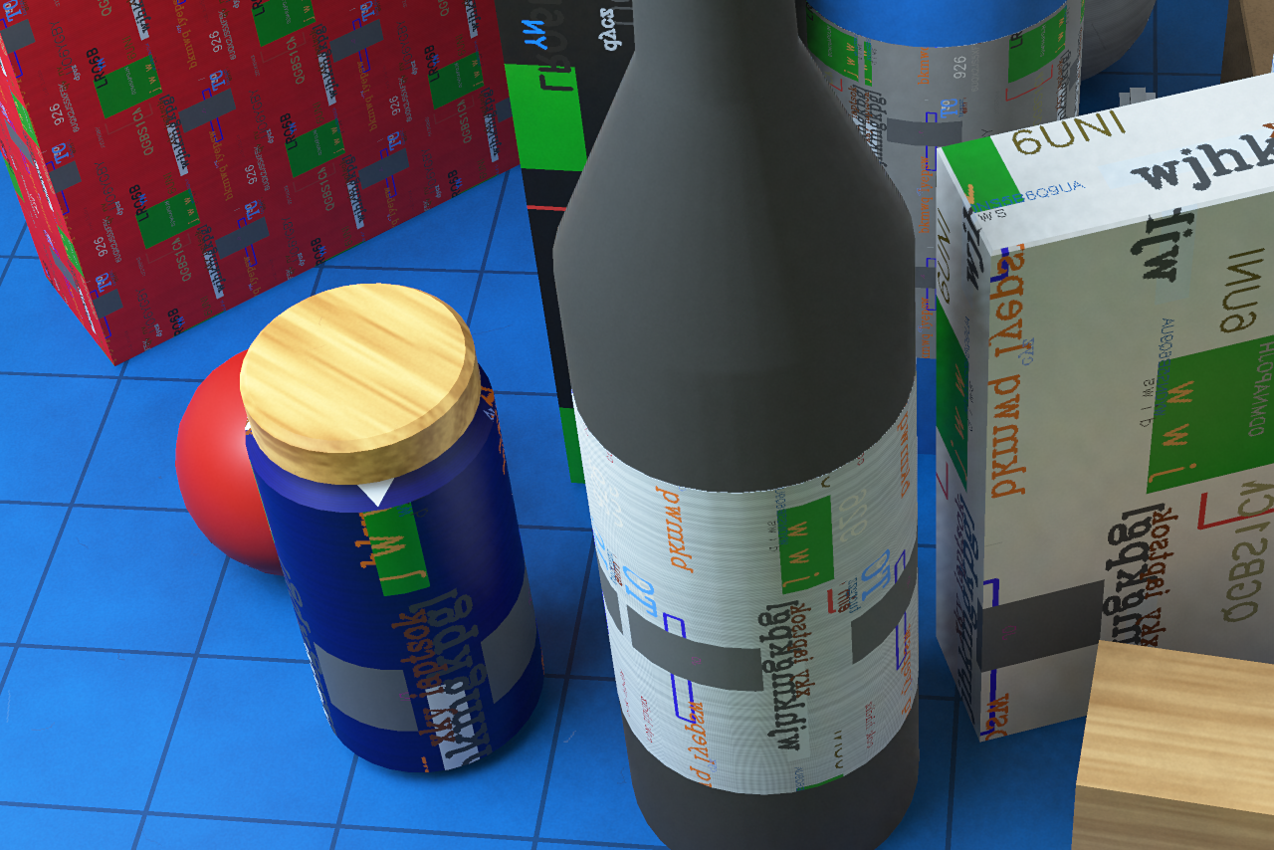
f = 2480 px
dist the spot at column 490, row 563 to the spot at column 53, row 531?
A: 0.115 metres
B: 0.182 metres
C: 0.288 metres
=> B
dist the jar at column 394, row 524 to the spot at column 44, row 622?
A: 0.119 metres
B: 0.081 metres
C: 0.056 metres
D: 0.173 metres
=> D
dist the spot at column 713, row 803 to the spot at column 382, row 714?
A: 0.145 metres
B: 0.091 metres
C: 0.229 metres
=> B
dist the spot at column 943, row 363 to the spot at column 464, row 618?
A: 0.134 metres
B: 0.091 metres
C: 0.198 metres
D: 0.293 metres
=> A
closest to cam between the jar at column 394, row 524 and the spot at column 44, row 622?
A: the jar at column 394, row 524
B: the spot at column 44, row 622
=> A
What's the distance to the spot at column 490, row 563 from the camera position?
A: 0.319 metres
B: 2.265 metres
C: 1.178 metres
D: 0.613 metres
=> D
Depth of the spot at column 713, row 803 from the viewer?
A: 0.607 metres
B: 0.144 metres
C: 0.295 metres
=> A
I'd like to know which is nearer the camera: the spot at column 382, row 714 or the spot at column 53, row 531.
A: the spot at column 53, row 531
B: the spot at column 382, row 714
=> B
